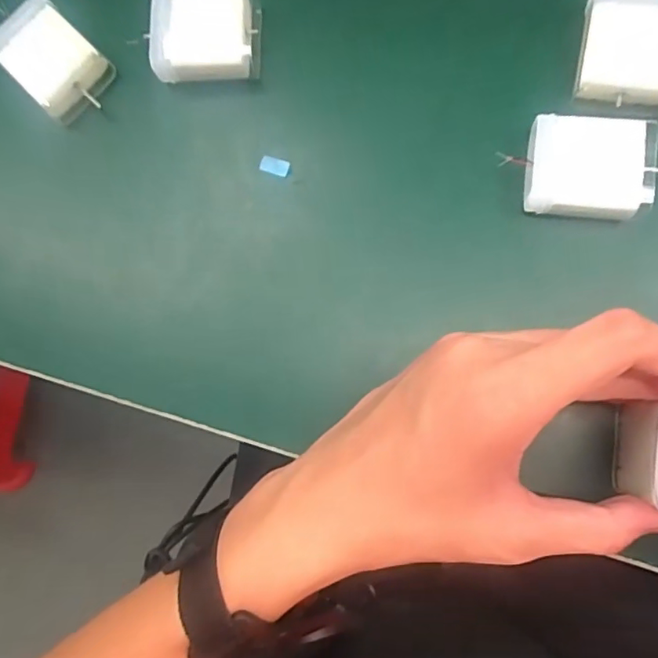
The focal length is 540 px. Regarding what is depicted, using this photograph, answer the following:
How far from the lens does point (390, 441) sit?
0.624 feet

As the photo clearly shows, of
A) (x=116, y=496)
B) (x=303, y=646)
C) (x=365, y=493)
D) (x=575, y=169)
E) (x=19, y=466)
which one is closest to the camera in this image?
(x=365, y=493)

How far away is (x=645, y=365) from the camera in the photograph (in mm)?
164

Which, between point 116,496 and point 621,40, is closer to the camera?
point 621,40

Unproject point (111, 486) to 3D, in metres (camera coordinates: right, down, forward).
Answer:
(-0.481, 0.351, 1.204)

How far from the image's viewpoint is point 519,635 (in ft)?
1.148

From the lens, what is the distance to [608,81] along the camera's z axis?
241 mm

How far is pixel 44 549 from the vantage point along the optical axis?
114.4cm

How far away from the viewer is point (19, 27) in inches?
11.22

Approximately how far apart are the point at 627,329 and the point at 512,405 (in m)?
0.042

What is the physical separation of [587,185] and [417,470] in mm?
147

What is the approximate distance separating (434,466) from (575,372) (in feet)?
0.176

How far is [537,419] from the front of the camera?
0.166 metres

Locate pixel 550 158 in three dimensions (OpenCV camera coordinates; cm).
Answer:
(9.7, -7.4, 23.6)

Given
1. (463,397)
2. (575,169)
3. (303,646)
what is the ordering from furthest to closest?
(303,646) → (575,169) → (463,397)

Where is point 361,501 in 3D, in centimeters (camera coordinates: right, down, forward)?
(1.2, 6.3, 19.4)

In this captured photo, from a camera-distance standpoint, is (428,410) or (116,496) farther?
(116,496)

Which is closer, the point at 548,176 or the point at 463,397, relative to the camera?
the point at 463,397

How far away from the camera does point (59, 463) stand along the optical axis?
109.2 cm

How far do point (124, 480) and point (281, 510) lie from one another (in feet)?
3.704

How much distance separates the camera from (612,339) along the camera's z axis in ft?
0.536

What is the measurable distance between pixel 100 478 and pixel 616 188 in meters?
1.198

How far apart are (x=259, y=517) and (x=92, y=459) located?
1061 millimetres
